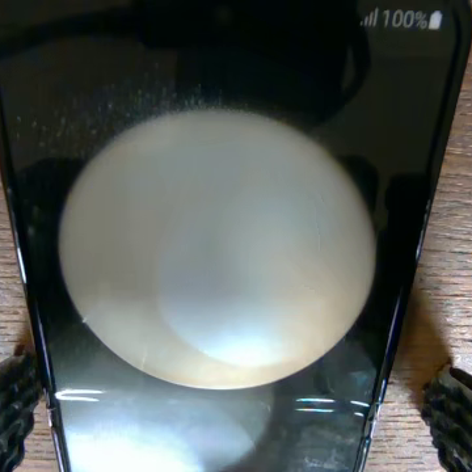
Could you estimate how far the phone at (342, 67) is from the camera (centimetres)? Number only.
6.6
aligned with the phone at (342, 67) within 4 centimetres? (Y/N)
N.
